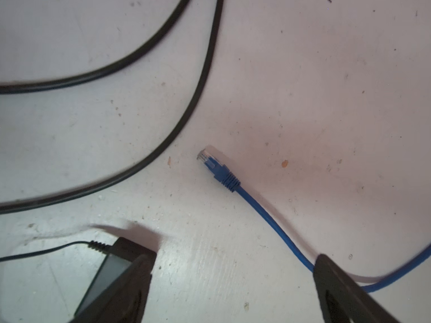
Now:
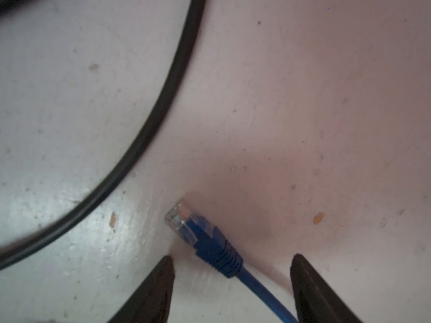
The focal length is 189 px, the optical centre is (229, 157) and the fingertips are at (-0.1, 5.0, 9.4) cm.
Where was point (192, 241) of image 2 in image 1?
[212, 166]
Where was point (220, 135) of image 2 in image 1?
[223, 115]
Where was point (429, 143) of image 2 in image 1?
[348, 117]
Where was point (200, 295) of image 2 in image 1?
[217, 211]
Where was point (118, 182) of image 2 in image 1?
[172, 139]
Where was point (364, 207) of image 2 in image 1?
[313, 157]
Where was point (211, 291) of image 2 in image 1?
[223, 209]
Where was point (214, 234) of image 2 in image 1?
[223, 165]
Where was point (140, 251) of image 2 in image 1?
[183, 180]
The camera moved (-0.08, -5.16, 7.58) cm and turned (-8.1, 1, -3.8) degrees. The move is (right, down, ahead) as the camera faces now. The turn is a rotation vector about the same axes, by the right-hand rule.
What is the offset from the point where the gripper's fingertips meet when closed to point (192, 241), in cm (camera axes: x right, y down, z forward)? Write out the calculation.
Same point in image 1: (212, 166)
Lens distortion: small
Corrected for the turn = (212, 166) rotated by (8.1, -1, 3.8) degrees = (209, 138)
Parallax in y = 138 - 241 = -103 px
Pixels from centre = 138 - 157 = -19 px
Depth = (focal length × move down - pixels from centre × move ahead) / parallax = (189 × (-5.16) - (-19) × 7.58) / (-103) = (-975.24 - (-144.02)) / (-103) = -831.22 / (-103) = 8.1 cm
Right of the camera ≈ -1.6 cm
Down from the camera ≈ 3.3 cm
From the fingertips = (right, down, depth) - fingertips = (-1.6, 3.3, 8.1) - (-0.1, 5.0, 9.4) = (-1.5, -1.7, -1.3) cm
If I closed now, would that point be between the fingertips? no
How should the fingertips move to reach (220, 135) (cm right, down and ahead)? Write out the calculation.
Same point in image 1: (223, 115)
Lens distortion: small
Corrected for the turn = (223, 115) rotated by (8.1, -1, 3.8) degrees = (223, 85)
Parallax in y = 85 - 135 = -50 px
Pixels from centre = 85 - 157 = -72 px
Depth = (focal length × move down - pixels from centre × move ahead) / parallax = (189 × (-5.16) - (-72) × 7.58) / (-50) = (-975.24 - (-545.76)) / (-50) = -429.48 / (-50) = 8.6 cm
Right of the camera = (x - centre x) × depth / focal length = (220 - 229) × 8.6 / 189 = -0.4 cm
Down from the camera = (y - centre y) × depth / focal length = (135 - 157) × 8.6 / 189 = -1.0 cm
From the fingertips = (right, down, depth) - fingertips = (-0.4, -1.0, 8.6) - (-0.1, 5.0, 9.4) = (-0.3, -6.0, -0.8) cm
If I closed now, would that point be between the fingertips? no
